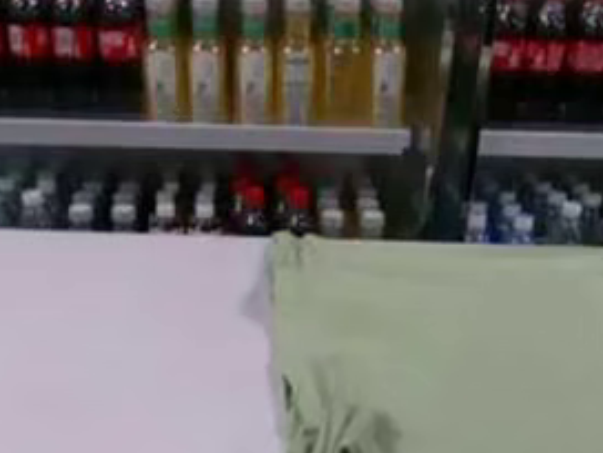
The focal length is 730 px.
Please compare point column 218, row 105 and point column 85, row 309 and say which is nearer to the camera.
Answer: point column 85, row 309
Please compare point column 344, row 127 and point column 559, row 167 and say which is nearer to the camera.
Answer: point column 344, row 127
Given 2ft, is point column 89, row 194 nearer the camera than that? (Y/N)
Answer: N
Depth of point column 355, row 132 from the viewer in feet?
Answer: 3.9ft
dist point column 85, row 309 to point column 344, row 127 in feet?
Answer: 2.9ft
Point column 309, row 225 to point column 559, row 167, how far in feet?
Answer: 1.8ft
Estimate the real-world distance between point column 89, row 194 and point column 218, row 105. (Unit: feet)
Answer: 1.0ft
